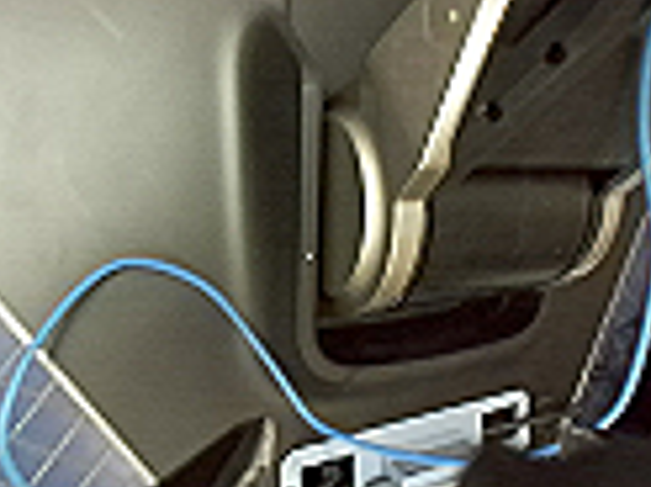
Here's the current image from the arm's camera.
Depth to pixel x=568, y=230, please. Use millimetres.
The depth is 283 mm.
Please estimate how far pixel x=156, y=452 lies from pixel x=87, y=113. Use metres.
Roughly 0.196 m in a straight line.
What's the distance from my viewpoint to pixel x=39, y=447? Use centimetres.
57.1 cm or so.
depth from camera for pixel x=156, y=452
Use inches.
That's 10.8 in.
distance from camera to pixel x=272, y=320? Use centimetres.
That's 29.7 cm.
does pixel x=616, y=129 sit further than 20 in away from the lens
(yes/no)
no
